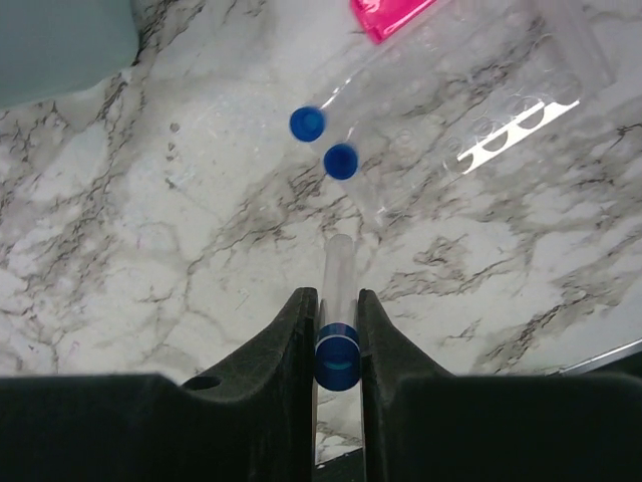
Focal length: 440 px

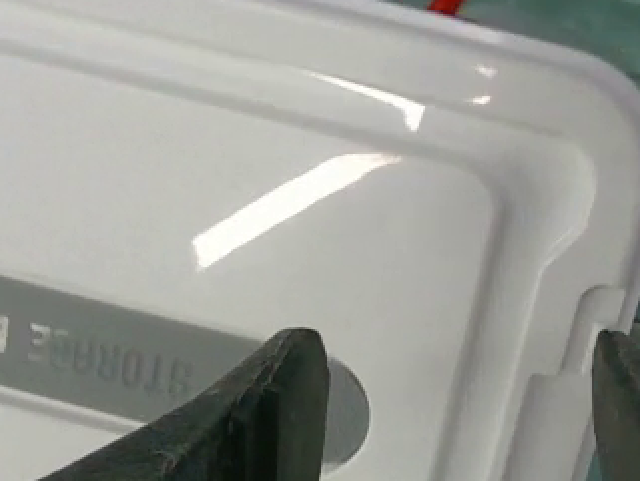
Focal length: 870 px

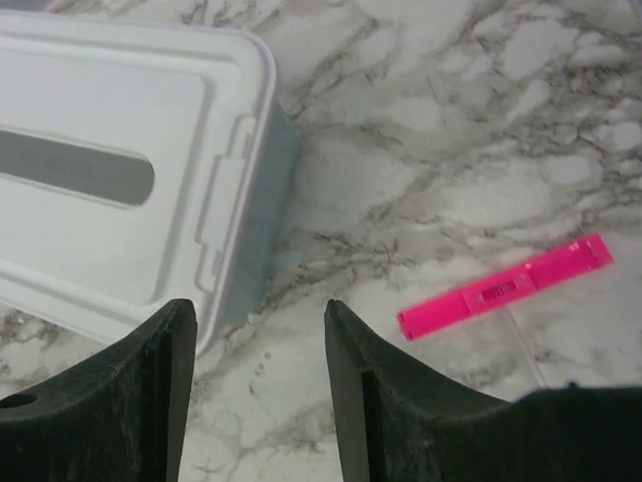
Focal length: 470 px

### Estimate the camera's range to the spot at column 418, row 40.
42.0 centimeters

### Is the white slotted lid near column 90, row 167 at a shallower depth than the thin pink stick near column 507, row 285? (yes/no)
yes

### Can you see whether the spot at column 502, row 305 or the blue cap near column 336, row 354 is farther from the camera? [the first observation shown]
the spot at column 502, row 305

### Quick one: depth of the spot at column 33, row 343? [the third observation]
48.9 centimeters

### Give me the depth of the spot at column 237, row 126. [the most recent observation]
28.4 centimeters

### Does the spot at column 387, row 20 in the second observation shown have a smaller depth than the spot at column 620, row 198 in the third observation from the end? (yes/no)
yes

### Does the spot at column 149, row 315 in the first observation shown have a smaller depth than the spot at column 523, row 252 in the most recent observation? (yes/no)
yes

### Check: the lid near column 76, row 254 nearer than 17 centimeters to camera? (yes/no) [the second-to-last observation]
no

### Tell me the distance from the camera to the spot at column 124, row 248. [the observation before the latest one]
23.6 centimeters

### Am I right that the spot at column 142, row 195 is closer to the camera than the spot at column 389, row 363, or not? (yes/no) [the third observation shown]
no

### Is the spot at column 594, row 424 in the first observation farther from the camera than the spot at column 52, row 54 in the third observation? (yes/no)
no

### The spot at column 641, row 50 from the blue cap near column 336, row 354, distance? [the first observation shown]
22.3 centimeters

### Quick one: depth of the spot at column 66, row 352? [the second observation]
24.6 centimeters

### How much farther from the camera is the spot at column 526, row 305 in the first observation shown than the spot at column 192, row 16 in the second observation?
6.2 centimeters

